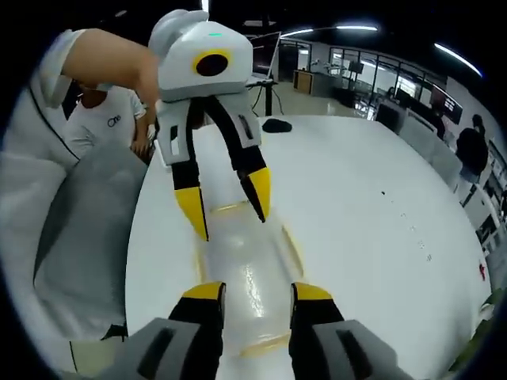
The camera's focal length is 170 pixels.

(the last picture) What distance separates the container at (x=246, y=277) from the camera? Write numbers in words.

twenty-three centimetres

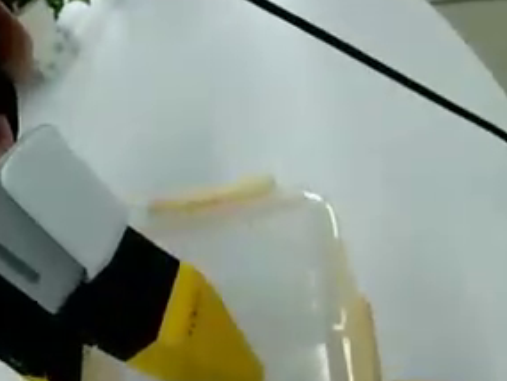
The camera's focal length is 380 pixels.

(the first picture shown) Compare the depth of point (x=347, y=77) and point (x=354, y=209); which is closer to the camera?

point (x=354, y=209)

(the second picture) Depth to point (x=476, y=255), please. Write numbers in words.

nineteen centimetres

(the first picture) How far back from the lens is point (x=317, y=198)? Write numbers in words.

thirty-three centimetres

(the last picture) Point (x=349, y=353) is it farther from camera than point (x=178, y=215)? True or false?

false

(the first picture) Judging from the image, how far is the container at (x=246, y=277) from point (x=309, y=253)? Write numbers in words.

eleven centimetres

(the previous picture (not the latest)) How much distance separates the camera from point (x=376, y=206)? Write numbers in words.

thirty-one centimetres

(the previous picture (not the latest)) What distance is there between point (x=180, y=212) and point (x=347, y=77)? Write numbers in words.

five hundred twenty-nine centimetres

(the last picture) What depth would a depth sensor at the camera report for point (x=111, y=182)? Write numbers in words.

thirty-one centimetres

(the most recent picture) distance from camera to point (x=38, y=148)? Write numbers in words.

seven centimetres

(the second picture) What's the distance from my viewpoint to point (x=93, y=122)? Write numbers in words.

thirty-eight centimetres

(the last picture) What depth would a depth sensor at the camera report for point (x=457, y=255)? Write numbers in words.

nineteen centimetres

